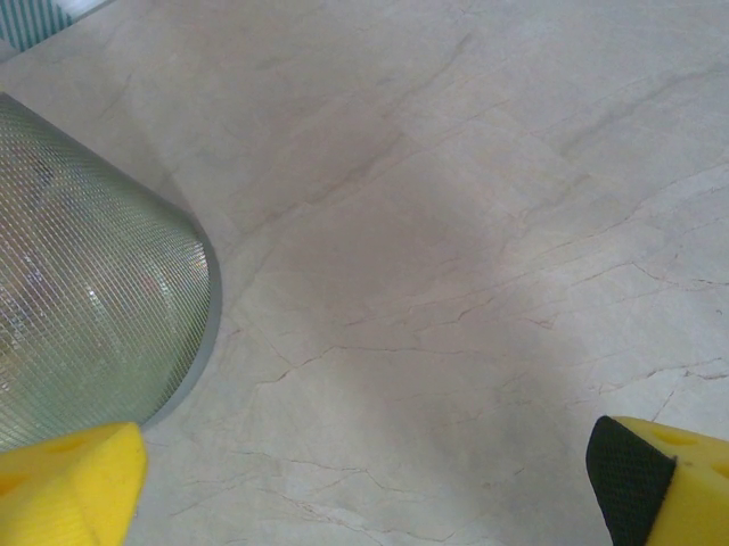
> What's the straight distance from the surface at (402, 132) over to the surface at (440, 433)?
22.4cm
> Tell me the distance from the viewpoint to the surface at (440, 433).
28.8cm from the camera.
> I'd like the distance from the camera to the surface at (78, 339).
24.2cm from the camera.
> Which is farther from the spot the photo was taken from, the surface at (24, 48) or the surface at (402, 132)?
The surface at (24, 48) is the more distant one.
> Is the distance from the camera to the surface at (523, 397) greater than the distance to the surface at (362, 163)?
No.
> Estimate the camera's range to the surface at (47, 266).
Depth: 21.7cm.
